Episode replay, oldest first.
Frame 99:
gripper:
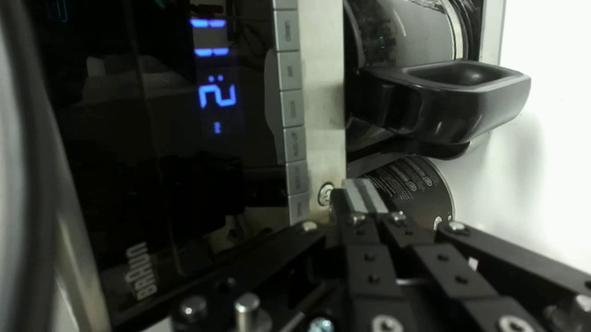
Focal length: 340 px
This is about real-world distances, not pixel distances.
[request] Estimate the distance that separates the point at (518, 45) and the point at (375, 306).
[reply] 32.7 centimeters.
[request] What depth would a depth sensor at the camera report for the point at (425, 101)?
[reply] 18.1 centimeters.
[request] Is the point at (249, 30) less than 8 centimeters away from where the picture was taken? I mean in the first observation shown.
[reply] No.
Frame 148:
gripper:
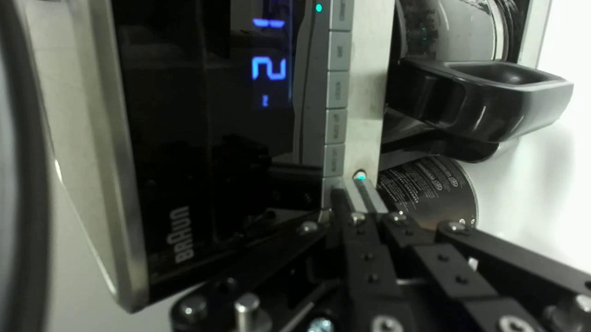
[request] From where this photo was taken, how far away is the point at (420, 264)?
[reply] 10.0 centimeters.
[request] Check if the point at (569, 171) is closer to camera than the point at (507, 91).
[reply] No.
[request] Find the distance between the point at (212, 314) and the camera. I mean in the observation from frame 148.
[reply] 8.1 centimeters.
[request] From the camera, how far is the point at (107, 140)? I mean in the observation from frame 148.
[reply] 10.7 centimeters.
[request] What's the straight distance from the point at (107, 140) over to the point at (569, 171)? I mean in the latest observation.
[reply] 37.1 centimeters.
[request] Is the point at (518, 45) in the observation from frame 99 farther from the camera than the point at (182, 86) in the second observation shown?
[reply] Yes.
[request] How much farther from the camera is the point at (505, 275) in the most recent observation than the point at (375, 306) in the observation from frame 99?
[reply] 3.1 centimeters.
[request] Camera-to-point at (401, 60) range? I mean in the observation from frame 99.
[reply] 23.3 centimeters.
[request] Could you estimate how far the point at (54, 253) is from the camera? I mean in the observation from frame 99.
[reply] 10.7 centimeters.
